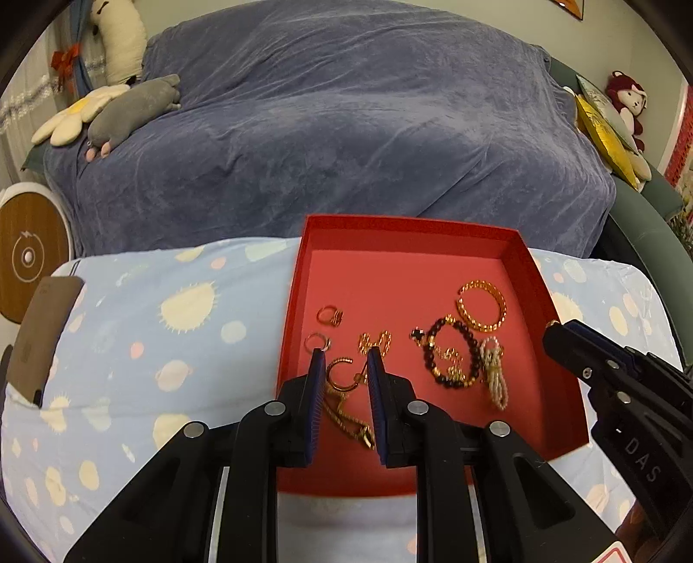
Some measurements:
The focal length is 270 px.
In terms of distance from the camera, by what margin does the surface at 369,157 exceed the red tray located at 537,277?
15.3 inches
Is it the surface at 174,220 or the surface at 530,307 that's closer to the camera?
the surface at 530,307
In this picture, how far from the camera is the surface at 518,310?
10.0 inches
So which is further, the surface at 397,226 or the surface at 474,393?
the surface at 397,226
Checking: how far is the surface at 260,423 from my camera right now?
2.8 inches
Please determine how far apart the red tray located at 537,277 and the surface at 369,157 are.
20.6 inches
